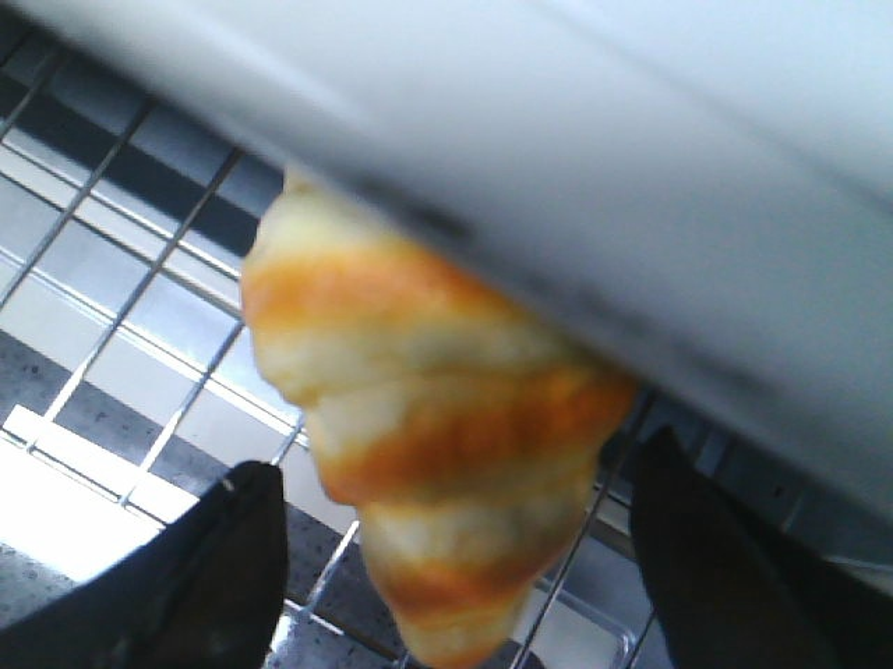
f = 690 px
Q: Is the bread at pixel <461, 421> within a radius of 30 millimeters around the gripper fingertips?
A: yes
